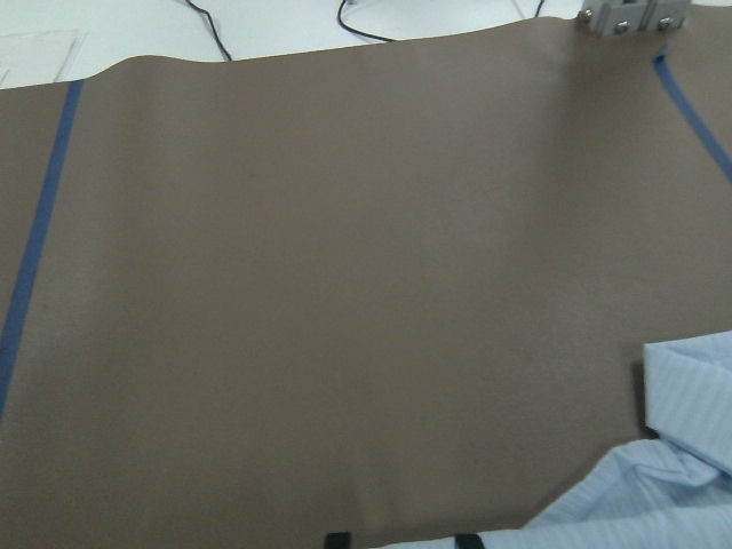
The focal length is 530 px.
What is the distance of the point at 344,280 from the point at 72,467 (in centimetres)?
14.6

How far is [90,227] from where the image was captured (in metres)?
0.296

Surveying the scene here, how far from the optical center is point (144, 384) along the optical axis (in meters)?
0.243

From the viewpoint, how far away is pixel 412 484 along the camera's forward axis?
0.217 m

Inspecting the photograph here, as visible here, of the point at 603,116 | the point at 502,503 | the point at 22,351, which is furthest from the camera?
the point at 603,116

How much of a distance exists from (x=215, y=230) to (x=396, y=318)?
11.3 cm

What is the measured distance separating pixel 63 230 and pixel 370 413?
0.201m

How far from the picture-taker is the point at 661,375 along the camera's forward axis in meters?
0.233

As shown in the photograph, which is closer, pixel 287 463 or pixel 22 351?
pixel 287 463

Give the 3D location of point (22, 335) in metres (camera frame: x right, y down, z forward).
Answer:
(-0.168, 0.028, 0.259)

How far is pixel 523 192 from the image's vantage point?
304 millimetres

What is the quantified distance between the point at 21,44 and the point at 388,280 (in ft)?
1.842

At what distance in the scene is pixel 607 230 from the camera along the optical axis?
0.288 m

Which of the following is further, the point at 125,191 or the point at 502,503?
the point at 125,191

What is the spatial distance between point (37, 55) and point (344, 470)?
0.584 meters

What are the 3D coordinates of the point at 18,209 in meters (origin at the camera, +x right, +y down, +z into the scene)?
(-0.200, -0.039, 0.305)

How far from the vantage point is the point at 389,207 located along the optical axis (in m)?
0.300

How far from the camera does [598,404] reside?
0.235 m

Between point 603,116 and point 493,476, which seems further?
point 603,116

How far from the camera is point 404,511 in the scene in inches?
8.31

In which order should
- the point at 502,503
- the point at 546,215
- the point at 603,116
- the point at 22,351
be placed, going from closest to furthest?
the point at 502,503, the point at 22,351, the point at 546,215, the point at 603,116

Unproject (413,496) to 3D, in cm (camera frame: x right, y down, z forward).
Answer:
(1.9, 8.8, 21.4)

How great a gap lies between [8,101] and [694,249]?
0.438m
